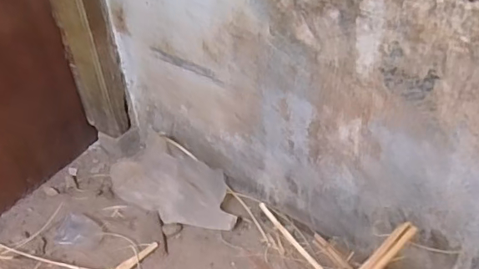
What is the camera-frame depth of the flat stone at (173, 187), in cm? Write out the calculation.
Edge pixels: (110, 178), (226, 193)
Actual size parallel to the image plane ≈ 25.8 cm
Size in pixels = √((226 - 110)² + (193 - 178)²) = 117 px
Focal length ≈ 490 px
Distance = focal length × actual size / size in pixels = 490 × 25.8 / 117 = 108.1 cm
